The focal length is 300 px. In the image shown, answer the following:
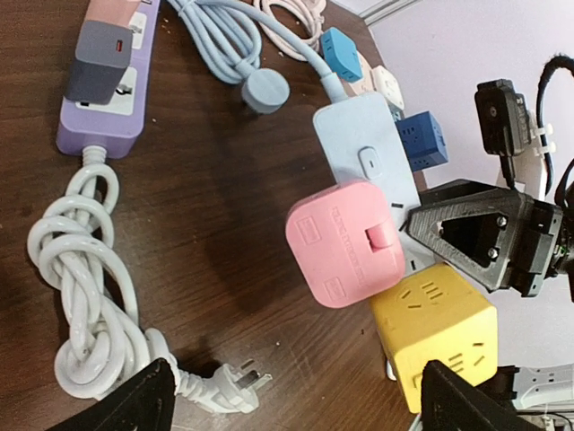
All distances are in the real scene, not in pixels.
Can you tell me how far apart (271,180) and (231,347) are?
0.455 ft

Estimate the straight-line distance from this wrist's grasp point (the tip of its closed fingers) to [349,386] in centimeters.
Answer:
22.9

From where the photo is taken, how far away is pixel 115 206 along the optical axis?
0.523 ft

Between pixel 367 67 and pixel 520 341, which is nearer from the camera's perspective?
pixel 367 67

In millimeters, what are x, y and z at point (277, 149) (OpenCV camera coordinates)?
(-16, -68, 269)

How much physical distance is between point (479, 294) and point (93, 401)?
22.1 cm

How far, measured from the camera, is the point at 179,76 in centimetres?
20.5

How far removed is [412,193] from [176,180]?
15.2 cm

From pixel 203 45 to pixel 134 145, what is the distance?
10.7cm

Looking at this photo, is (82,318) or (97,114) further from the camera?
(97,114)

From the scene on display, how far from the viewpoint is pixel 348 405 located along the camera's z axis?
0.276 m

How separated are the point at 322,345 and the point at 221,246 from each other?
5.30 inches

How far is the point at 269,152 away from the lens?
0.260 m

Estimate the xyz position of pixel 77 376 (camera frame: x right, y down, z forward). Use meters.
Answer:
(-0.094, 0.066, 0.096)

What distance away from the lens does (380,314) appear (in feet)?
0.520

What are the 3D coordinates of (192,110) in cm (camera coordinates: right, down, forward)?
(-7.8, -8.6, 20.9)

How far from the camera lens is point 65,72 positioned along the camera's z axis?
14.0cm

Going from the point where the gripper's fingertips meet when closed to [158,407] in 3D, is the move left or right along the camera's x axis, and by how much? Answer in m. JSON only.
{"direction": "left", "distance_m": 0.046}

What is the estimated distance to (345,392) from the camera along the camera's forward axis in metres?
0.276

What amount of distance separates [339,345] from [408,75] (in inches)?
21.76

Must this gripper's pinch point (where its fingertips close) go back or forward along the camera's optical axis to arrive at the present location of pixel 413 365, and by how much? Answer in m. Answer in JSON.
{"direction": "forward", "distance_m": 0.035}

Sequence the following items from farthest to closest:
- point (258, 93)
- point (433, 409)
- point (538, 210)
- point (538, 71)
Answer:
point (538, 71), point (258, 93), point (538, 210), point (433, 409)

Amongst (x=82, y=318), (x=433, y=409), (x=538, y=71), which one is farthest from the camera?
(x=538, y=71)

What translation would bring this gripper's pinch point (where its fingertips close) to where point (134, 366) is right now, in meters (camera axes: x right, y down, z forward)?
(-0.076, 0.013, 0.023)

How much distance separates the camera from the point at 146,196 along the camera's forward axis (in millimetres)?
176

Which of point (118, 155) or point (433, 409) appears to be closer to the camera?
point (433, 409)

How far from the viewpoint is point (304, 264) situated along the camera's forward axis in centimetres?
16.0
